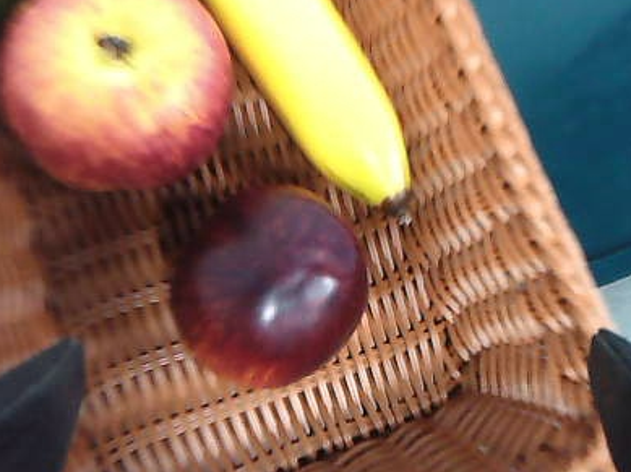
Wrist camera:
Looking at this wrist-camera photo, should the end effector go up or down to be pointed right at the brown wicker basket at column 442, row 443?
A. down
B. up
A
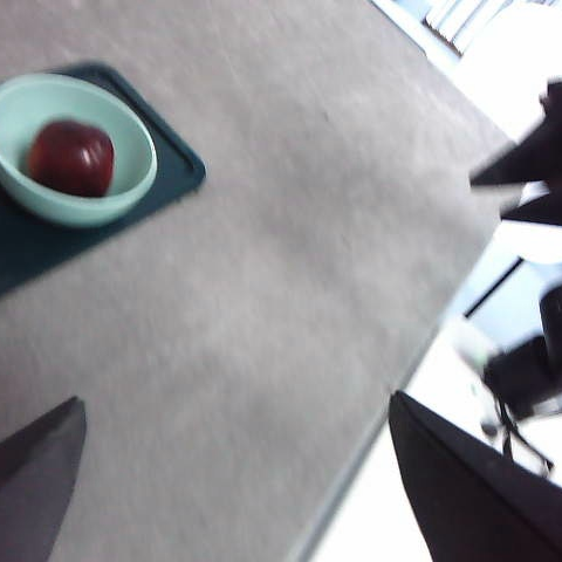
Looking at this wrist-camera photo, should the end effector go up or down to be pointed right at the teal bowl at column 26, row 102?
A. up
B. down
A
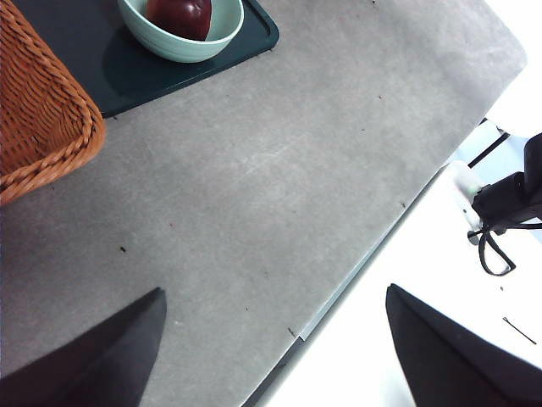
Looking at this wrist-camera photo, should the end effector go up or down to be pointed right at the wicker basket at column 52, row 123?
A. up
B. down
A
